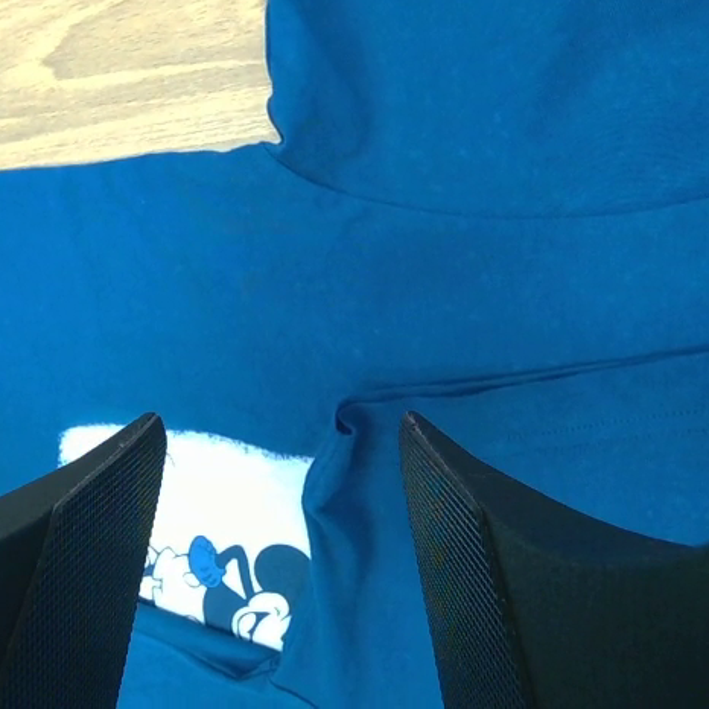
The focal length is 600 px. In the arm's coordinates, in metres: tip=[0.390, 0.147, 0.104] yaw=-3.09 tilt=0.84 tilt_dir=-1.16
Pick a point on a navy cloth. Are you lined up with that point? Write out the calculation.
Navy cloth: pixel (508, 230)
Spot straight below the gripper: (367, 377)
Offset right in the picture: about 0.050 m
Offset up in the picture: about 0.053 m
Picture right, in the arm's axes = (cos(yaw), sin(yaw)) = (cos(-3.09), sin(-3.09)) = (-0.999, -0.052)
Picture up, in the arm's axes = (-sin(yaw), cos(yaw)) = (0.052, -0.999)
Move = offset right * picture right + offset up * picture up = 0.050 * (-0.999, -0.052) + 0.053 * (0.052, -0.999) = (-0.047, -0.056) m
Target = tip + move = (0.390, 0.147) + (-0.047, -0.056) = (0.343, 0.091) m
Distance to move = sqrt((-0.047)^2 + (-0.056)^2) = 0.073 m
Lined up (within 0.02 m)? 0.073 >= 0.02, so no
